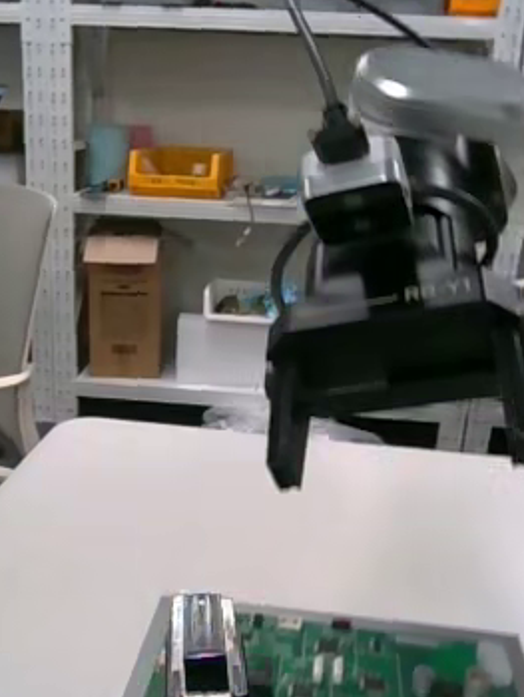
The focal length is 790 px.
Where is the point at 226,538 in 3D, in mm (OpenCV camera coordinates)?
(-36, 192, 776)

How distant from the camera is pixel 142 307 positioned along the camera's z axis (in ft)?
8.555

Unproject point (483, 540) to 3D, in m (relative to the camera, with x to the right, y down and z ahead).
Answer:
(0.228, 0.200, 0.806)

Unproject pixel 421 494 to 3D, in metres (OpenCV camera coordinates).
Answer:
(0.182, 0.170, 0.900)

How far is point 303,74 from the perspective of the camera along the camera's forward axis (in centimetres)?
272.8

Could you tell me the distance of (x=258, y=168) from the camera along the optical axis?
282.8 centimetres

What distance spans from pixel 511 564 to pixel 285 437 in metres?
0.488

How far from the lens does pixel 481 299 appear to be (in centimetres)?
34.6

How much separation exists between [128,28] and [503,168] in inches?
99.27

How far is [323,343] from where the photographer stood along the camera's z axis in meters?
0.372

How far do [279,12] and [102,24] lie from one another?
535 mm

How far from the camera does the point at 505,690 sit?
1.207 ft

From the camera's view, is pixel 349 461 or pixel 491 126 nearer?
pixel 491 126

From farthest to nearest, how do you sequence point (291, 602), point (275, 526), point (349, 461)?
point (349, 461), point (275, 526), point (291, 602)

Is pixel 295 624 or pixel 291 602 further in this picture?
pixel 291 602

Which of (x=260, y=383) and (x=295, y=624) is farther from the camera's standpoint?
(x=260, y=383)

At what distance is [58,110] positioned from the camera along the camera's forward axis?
2455 mm

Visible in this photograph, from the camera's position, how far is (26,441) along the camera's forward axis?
4.495 ft

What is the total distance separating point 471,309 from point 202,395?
7.575 feet

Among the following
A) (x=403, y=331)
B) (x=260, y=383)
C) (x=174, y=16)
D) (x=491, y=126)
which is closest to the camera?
(x=403, y=331)

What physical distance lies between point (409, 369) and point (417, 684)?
14.9cm

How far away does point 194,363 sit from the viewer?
2.678 meters

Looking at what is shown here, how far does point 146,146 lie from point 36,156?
42.5 centimetres
